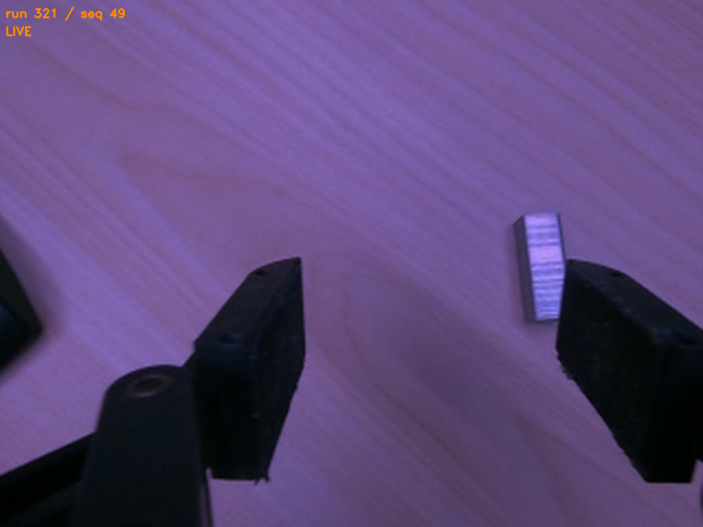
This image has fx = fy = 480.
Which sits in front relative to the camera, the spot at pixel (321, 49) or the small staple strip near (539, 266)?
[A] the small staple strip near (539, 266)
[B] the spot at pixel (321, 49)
A
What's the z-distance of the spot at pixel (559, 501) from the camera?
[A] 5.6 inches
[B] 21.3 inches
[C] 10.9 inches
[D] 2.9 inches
A
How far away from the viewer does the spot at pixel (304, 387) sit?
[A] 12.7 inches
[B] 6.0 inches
B
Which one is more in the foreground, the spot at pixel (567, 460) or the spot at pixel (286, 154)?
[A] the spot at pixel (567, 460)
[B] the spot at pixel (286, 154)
A
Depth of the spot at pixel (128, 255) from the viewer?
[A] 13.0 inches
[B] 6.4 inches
B
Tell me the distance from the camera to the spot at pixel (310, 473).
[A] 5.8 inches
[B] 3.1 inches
A
